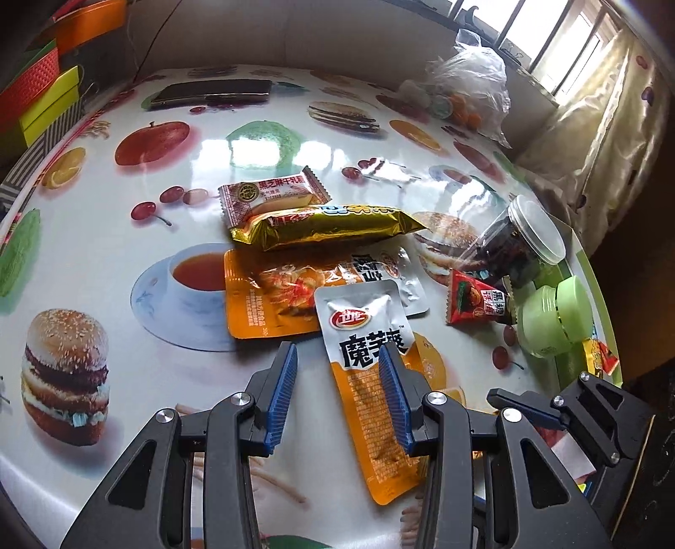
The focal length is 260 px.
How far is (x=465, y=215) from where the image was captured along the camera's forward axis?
0.769 feet

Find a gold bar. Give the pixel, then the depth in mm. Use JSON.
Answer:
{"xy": [325, 226], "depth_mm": 149}

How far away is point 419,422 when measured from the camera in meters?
0.069

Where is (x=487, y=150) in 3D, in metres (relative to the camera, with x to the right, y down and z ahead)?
(0.283, -0.249, 0.378)

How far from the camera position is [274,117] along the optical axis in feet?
0.778

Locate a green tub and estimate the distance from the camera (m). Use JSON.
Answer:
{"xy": [553, 319], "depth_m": 0.141}

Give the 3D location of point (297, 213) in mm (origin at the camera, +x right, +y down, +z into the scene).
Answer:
(-22, -40, 144)

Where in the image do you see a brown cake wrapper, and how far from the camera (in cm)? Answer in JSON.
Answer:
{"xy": [270, 197], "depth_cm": 15.4}

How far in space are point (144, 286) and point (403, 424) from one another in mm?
148

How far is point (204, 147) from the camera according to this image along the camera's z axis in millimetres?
188

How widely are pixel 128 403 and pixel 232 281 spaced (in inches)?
3.57

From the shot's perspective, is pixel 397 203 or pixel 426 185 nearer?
pixel 397 203

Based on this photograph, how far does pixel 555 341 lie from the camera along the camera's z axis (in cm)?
14.2

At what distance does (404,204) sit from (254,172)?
12.8 centimetres

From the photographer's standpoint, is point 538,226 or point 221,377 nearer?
point 221,377

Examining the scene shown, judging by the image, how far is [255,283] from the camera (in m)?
0.136

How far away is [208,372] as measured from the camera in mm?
113

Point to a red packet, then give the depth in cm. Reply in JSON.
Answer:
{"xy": [473, 302], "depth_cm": 16.2}

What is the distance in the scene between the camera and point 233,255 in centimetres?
14.2

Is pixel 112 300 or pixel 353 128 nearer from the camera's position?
pixel 112 300

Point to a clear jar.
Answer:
(515, 245)

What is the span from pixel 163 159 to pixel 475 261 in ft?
0.940
